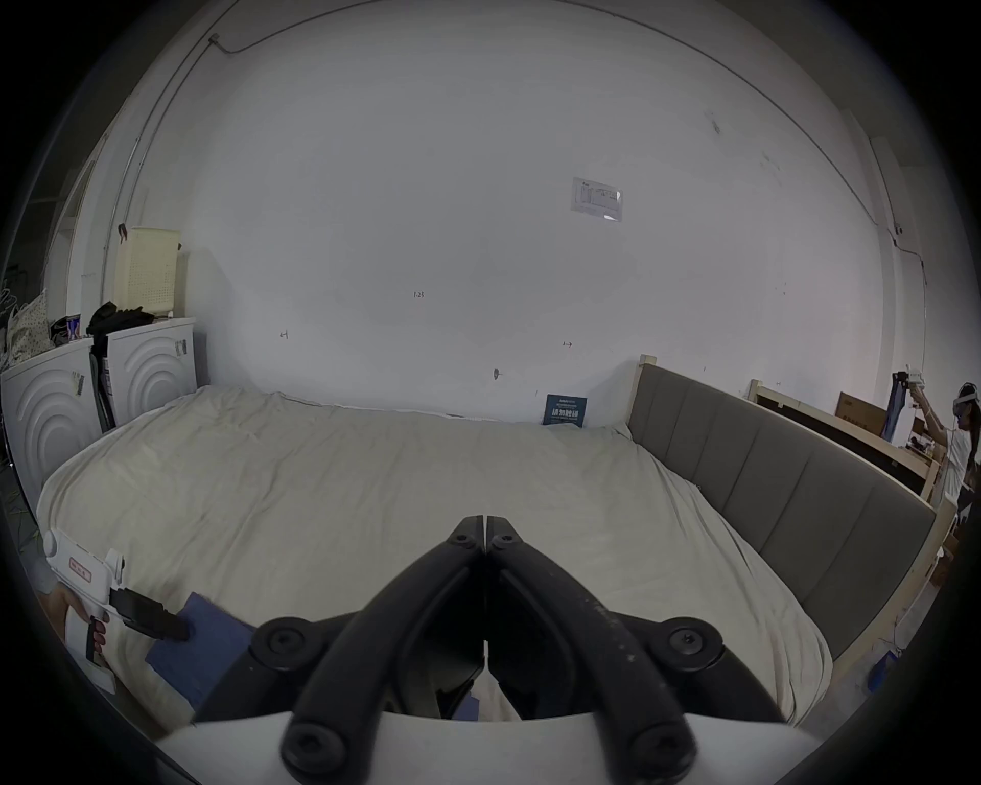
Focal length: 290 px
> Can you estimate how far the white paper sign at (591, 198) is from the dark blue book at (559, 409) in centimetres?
92.5 centimeters
